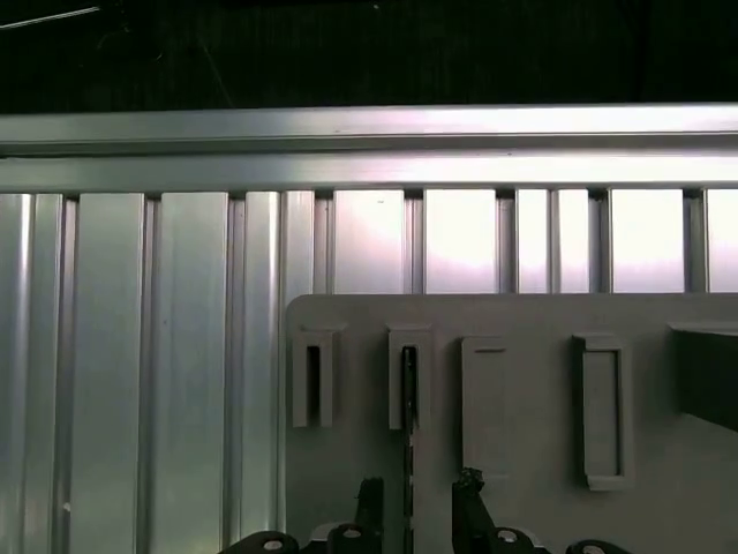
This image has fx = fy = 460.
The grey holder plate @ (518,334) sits 186 millimetres from the camera.
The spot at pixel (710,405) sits 166 millimetres from the camera.
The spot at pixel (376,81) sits 958 millimetres from the camera.
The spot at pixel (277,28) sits 968 millimetres from the camera.
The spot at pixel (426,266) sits 193 millimetres from the camera.
